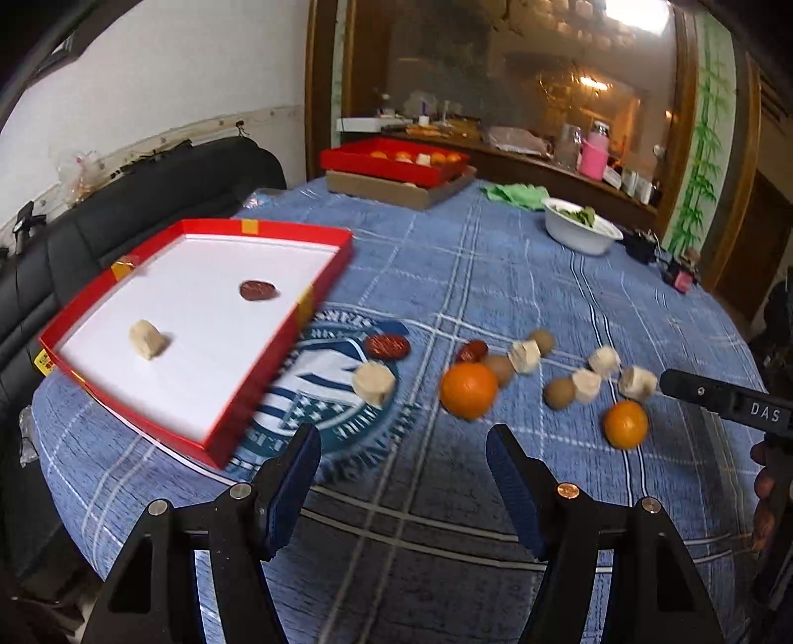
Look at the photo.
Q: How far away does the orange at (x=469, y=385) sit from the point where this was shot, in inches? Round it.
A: 7 inches
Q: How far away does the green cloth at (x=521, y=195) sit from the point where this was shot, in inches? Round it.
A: 21 inches
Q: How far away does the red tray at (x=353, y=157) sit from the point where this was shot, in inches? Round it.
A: 18 inches
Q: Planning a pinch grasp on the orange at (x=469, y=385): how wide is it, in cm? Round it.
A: 3 centimetres
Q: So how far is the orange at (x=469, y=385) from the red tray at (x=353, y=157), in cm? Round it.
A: 48 centimetres
